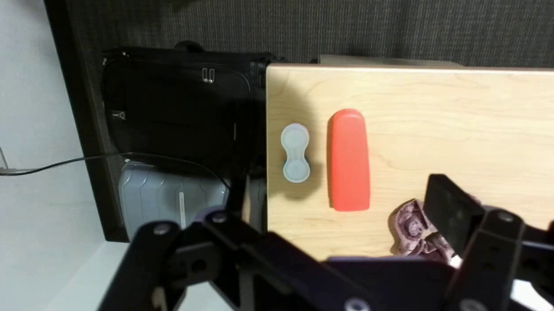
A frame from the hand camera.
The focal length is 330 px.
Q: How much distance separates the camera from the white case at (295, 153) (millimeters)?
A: Roughly 352 mm from the viewpoint.
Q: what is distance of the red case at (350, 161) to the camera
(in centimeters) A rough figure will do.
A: It's roughly 34 cm from the lens.
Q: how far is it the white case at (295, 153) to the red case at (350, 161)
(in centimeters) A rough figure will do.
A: The distance is about 6 cm.
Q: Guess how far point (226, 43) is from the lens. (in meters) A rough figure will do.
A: Roughly 1.09 m from the viewpoint.
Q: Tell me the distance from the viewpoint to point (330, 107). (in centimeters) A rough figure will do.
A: Approximately 34 cm.
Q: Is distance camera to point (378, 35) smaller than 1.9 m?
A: yes
